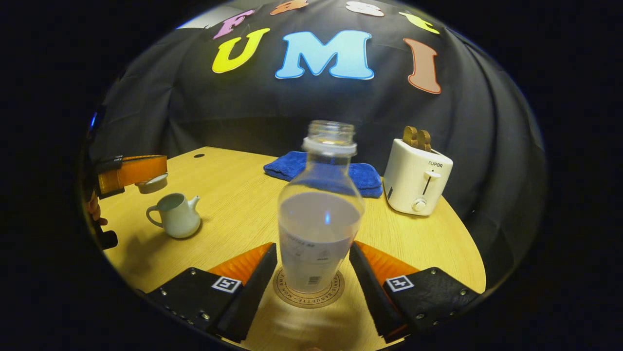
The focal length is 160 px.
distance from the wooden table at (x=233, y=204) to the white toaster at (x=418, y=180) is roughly 38.6cm
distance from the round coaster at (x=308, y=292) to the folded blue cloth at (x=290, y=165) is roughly 36.5cm
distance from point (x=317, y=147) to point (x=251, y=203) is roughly 28.4cm
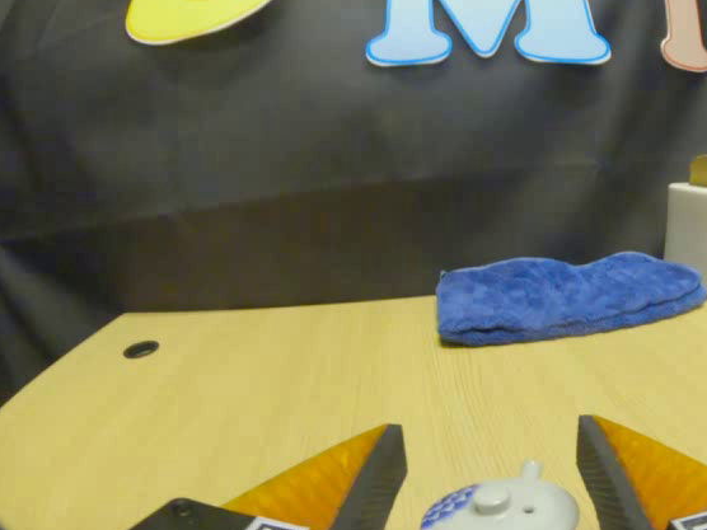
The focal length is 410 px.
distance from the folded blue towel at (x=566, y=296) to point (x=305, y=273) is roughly 37.1cm
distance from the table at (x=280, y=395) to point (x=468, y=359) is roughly 20.0cm
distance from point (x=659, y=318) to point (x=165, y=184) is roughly 72.0cm
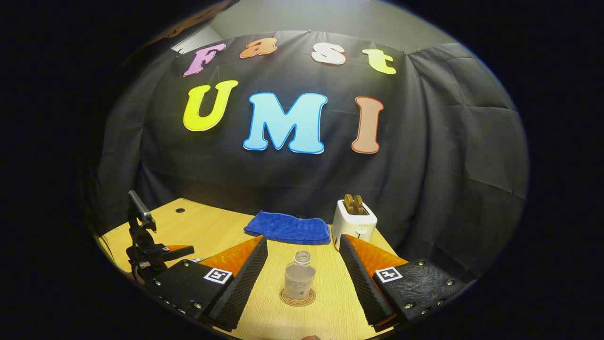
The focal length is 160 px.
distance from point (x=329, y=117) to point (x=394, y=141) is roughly 33.5cm
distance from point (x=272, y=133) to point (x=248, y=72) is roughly 43.5cm
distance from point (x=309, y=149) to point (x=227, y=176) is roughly 39.7cm
